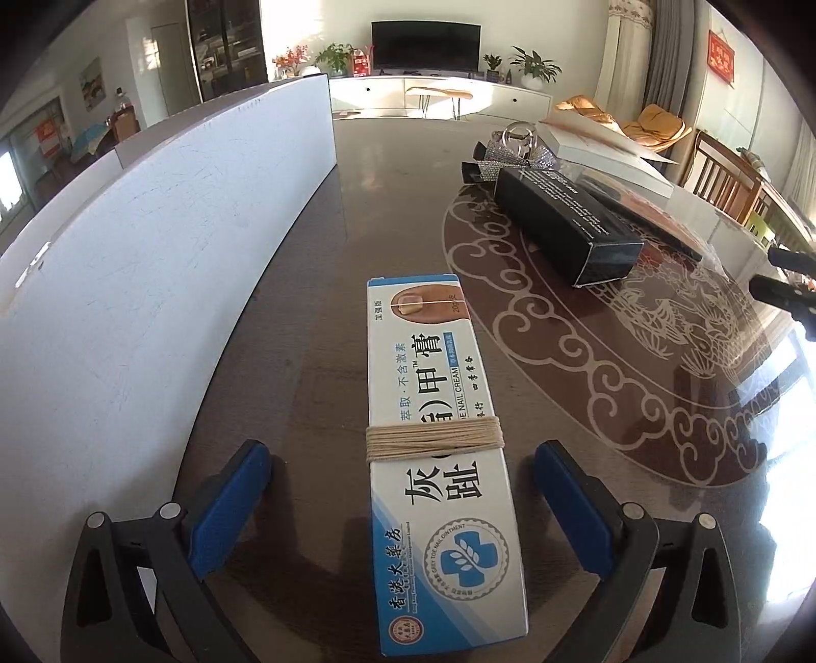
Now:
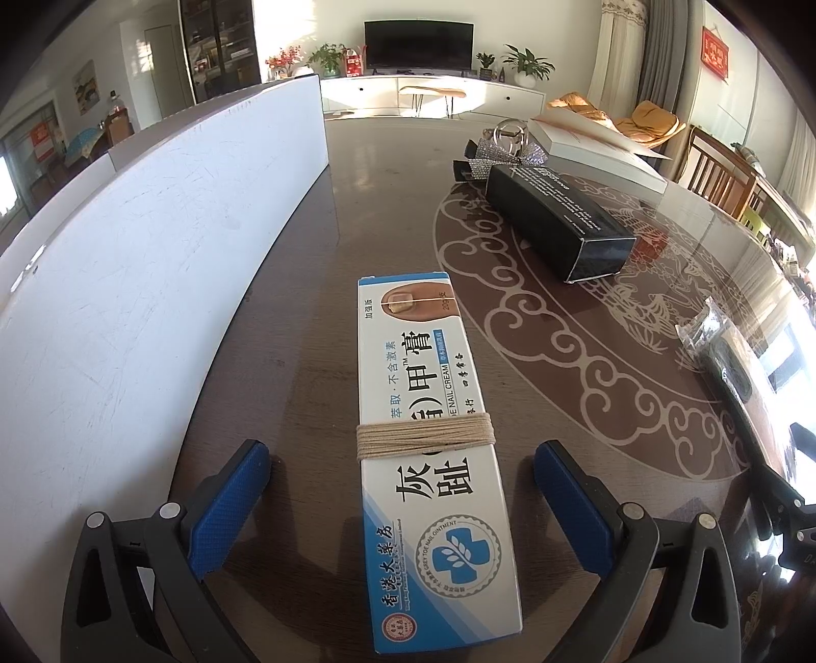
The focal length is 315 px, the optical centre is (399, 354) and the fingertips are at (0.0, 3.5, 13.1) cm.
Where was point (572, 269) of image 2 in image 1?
[581, 273]
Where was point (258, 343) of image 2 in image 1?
[265, 342]
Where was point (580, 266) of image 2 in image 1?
[588, 270]
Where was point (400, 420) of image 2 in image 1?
[409, 422]
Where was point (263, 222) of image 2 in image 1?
[272, 220]
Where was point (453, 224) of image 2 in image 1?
[462, 226]
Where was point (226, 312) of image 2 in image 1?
[233, 310]
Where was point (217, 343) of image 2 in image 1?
[224, 342]
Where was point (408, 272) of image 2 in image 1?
[418, 273]
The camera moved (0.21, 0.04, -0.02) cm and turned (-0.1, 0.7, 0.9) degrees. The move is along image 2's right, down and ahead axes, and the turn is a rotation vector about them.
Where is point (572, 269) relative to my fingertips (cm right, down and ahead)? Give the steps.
Match in image 1: (581, 273)
Lens distortion: too large to triangulate
Depth ~ 15.6 cm
Right of the camera ~ 9.9 cm
Down from the camera ~ -4.9 cm
Offset = (right, down, depth) - fingertips = (9.9, -4.9, 15.6) - (0.0, 3.5, 13.1) = (9.9, -8.4, 2.5) cm
Between the fingers? no
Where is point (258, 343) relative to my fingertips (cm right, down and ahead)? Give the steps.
Match in image 1: (265, 342)
Lens distortion: small
Corrected for the turn = (265, 342) rotated by (0.1, -0.7, -0.9) degrees = (260, 344)
Parallax in x = 260 - 258 = 2 px, too small to triangulate
Depth ~ 14.5 cm
Right of the camera ~ -7.0 cm
Down from the camera ~ -0.5 cm
Offset = (right, down, depth) - fingertips = (-7.0, -0.5, 14.5) - (0.0, 3.5, 13.1) = (-7.0, -4.0, 1.4) cm
Between the fingers? no
